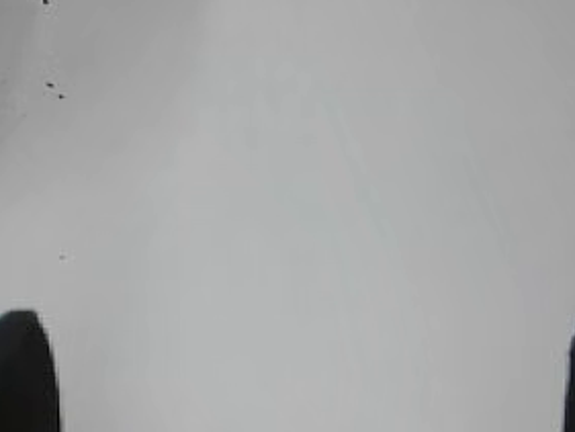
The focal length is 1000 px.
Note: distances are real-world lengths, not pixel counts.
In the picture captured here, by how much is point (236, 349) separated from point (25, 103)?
169 mm

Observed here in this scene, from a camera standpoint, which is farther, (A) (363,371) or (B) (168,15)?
(B) (168,15)

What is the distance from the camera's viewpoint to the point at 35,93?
1.555ft

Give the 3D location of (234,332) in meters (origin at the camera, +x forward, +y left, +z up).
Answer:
(0.388, 0.020, -0.045)

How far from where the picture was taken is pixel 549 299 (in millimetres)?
388

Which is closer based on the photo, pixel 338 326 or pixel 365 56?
pixel 338 326

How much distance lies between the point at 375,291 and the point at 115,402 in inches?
4.20

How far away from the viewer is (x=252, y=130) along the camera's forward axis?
0.452 m

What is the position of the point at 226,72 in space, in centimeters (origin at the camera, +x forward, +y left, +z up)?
(47.6, 2.9, 6.8)

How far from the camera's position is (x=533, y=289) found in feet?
1.282

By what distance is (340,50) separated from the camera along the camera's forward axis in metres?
0.480

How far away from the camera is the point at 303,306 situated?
393 mm

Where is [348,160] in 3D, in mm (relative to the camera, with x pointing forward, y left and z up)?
(438, -27, 24)

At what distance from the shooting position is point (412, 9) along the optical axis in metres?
0.496

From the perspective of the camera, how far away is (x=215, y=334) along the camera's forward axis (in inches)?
15.26

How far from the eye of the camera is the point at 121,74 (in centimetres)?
47.9

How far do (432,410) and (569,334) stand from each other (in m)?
0.062

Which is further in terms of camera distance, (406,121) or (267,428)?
(406,121)

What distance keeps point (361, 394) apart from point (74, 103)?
19.8 centimetres

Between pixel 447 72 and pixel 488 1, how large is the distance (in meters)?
0.055

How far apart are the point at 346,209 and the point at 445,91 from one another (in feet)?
0.272
